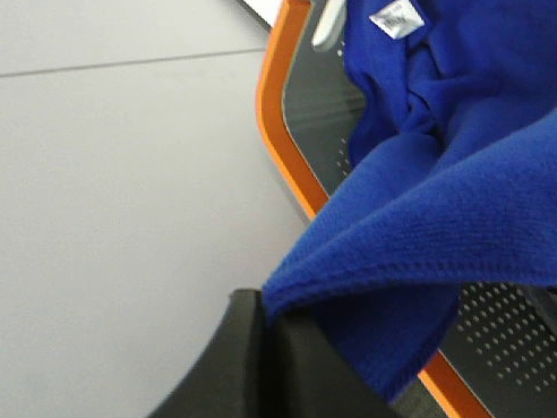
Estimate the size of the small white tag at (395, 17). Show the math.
True size ≈ 2.9 cm
Edge pixels: (387, 4), (406, 35)
Size in the image = √((406 - 387)² + (35 - 4)²) = 36 px
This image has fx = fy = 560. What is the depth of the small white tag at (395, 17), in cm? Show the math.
Depth = focal length · true size / size in the image = 560 · 2.9 / 36 = 45.1 cm
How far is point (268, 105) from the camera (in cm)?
51.6
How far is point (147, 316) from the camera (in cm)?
46.7
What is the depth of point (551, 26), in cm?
40.3
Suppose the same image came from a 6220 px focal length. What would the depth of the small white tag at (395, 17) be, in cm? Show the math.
Depth = focal length · true size / size in the image = 6220 · 2.9 / 36 = 501.1 cm
